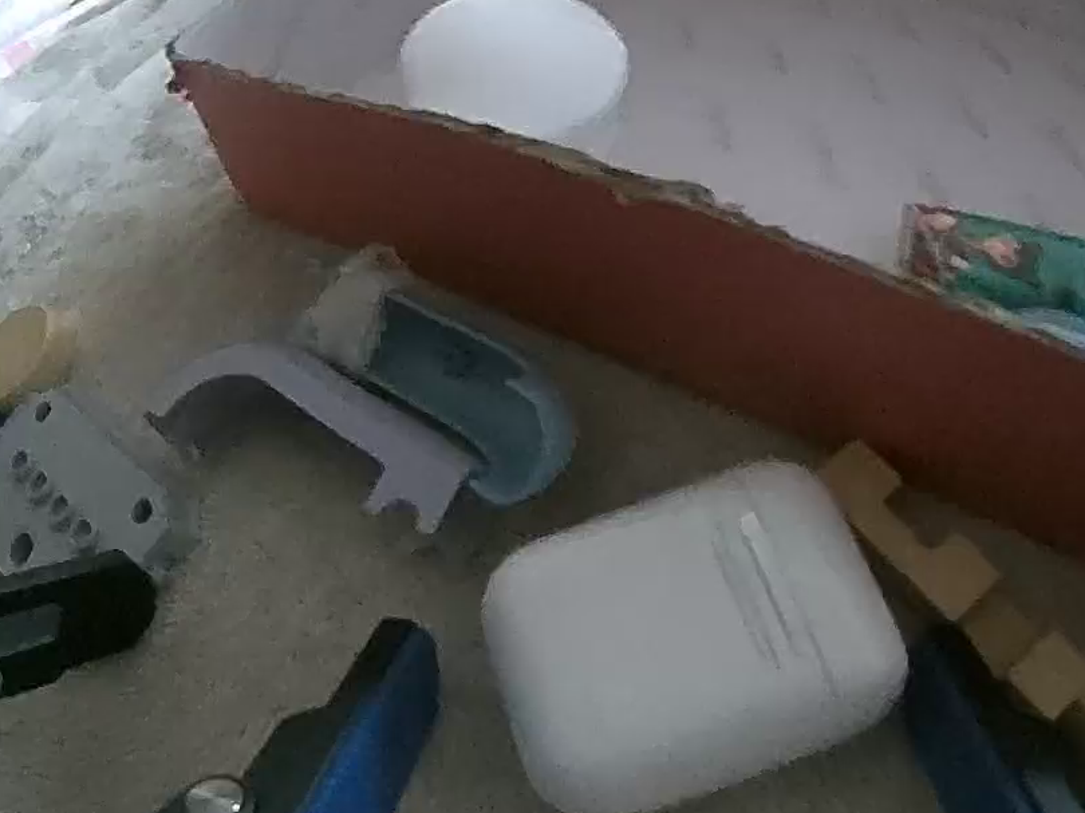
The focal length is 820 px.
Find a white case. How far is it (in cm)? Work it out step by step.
Position in the image: (682, 643)
Edge pixels: (506, 709), (871, 576)
Apparent size = sqrt((871 - 506)^2 + (709 - 576)^2) = 388 px
Real size: about 5.2 cm
Distance = focal length * real size / apparent size = 820 * 5.2 / 388 = 11.0 cm
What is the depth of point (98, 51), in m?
0.246
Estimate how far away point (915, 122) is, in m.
0.182
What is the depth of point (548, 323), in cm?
14.9
